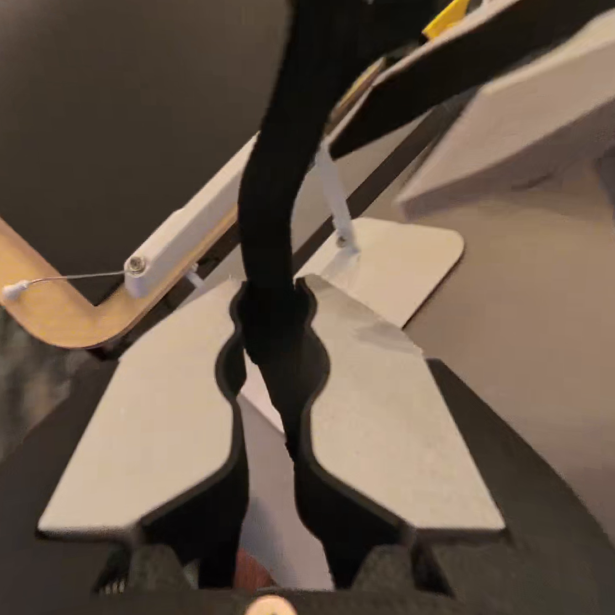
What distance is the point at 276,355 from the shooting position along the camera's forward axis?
130 mm

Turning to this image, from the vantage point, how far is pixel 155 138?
11.74 inches

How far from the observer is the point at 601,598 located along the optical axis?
0.057 m

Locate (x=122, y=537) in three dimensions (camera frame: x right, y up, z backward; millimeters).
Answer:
(-26, -32, -59)

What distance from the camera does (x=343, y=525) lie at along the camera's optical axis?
2.71 inches

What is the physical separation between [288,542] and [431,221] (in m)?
0.304

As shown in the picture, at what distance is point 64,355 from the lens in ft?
8.823

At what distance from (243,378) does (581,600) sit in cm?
7.3

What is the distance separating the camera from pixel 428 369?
0.093 m

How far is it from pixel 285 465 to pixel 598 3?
12.02 inches

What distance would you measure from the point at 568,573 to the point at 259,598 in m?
0.040

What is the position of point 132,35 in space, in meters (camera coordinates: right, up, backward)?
(-0.131, 0.200, -0.324)

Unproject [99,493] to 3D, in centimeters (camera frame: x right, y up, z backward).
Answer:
(-3.2, -2.8, -6.4)

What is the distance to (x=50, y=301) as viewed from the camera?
27.3 centimetres

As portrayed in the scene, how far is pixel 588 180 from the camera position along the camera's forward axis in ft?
1.182

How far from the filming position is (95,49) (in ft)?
1.057

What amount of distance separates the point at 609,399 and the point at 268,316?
0.219m
